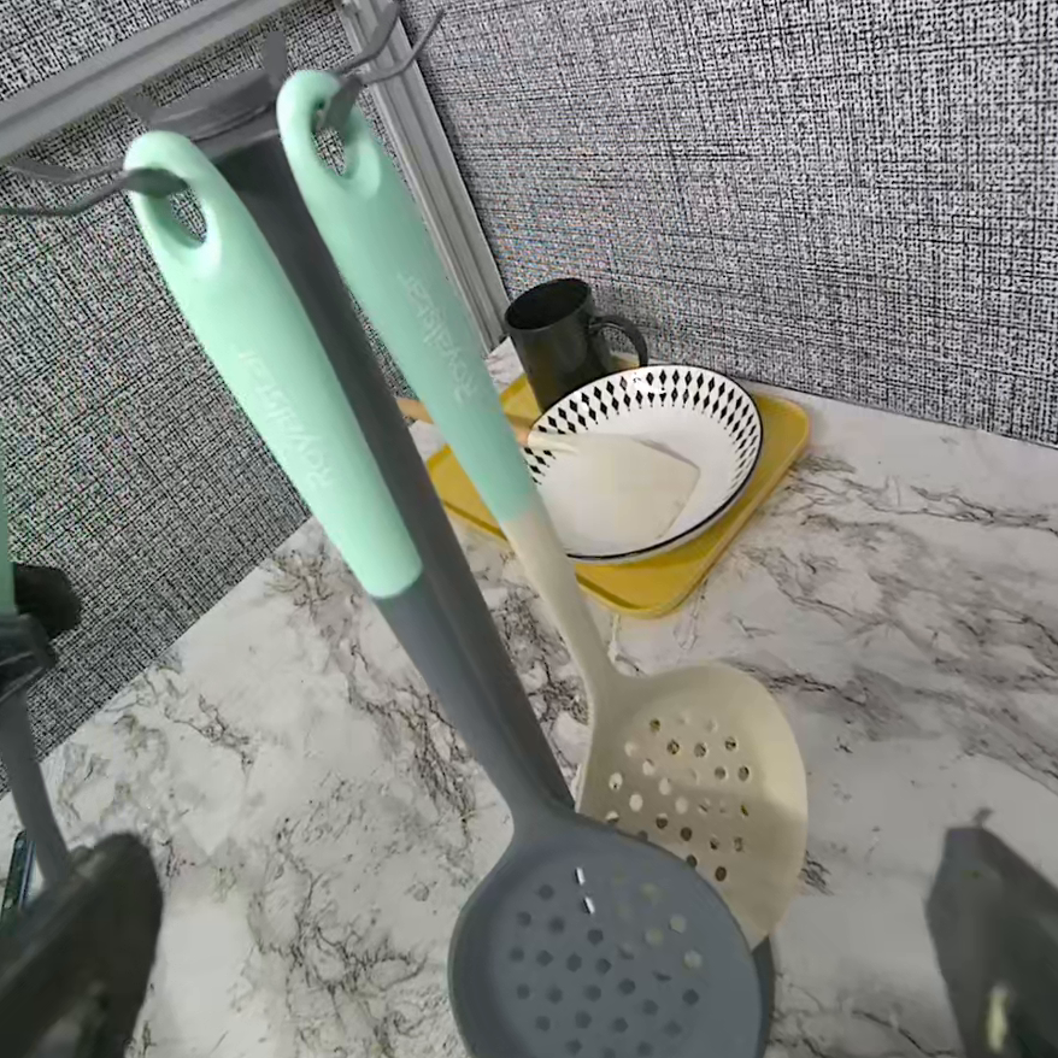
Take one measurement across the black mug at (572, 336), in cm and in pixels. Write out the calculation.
Real size ≈ 10.2 cm
Endpoints: (547, 282), (592, 379)
Size in the image = √((592 − 547)² + (379 − 282)²) = 107 px
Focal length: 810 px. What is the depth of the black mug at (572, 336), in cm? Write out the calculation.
Distance = focal length × real size / size in the image = 810 × 10.2 / 107 = 77.2 cm
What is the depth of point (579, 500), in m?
0.66
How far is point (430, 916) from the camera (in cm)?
46.3
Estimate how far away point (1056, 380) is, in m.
0.55
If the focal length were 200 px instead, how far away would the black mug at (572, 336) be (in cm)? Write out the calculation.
Distance = focal length × real size / size in the image = 200 × 10.2 / 107 = 19.1 cm
